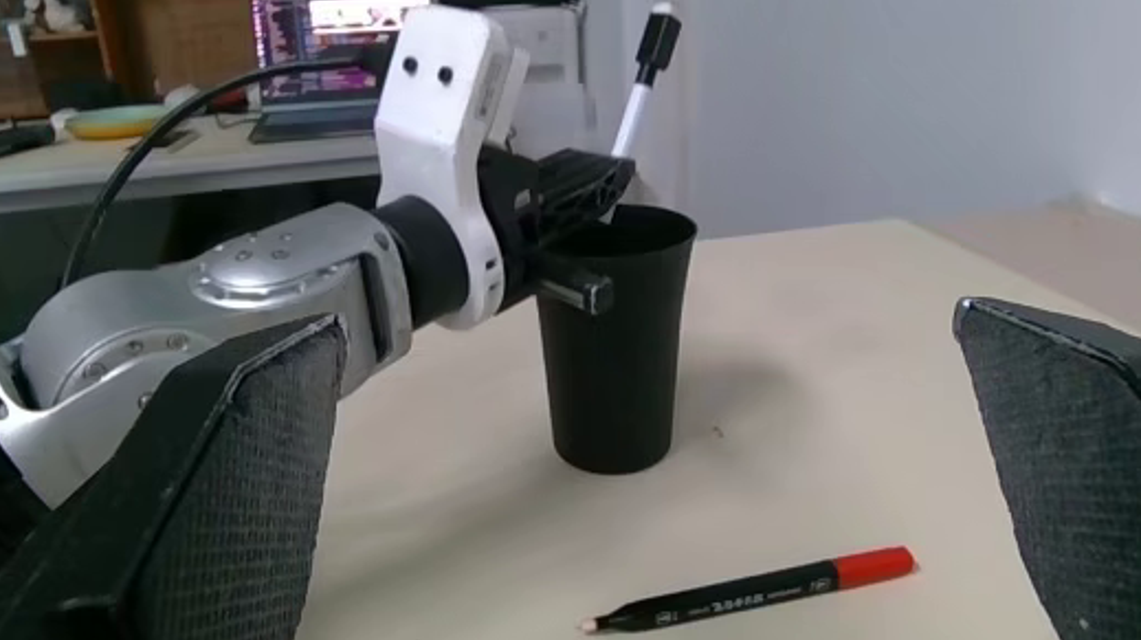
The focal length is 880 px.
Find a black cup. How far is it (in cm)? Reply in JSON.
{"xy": [610, 361], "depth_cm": 38.5}
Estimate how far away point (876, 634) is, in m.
0.308
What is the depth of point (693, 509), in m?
0.383
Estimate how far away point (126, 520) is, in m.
0.060
